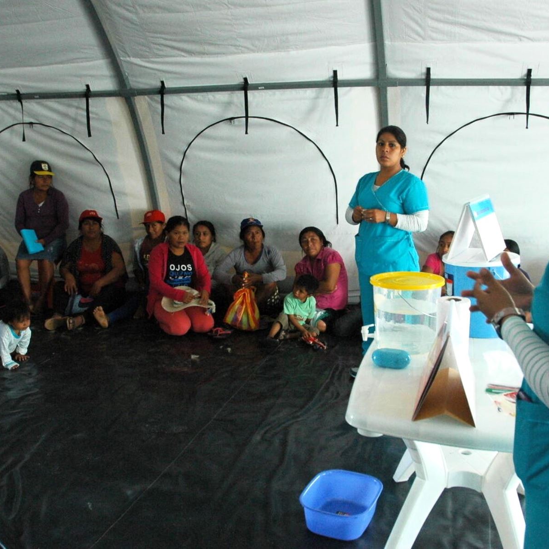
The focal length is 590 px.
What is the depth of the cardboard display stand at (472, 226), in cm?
229.1
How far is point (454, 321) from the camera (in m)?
1.53
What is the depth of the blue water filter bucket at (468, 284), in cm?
218.0
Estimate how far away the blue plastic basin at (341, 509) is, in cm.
234.8
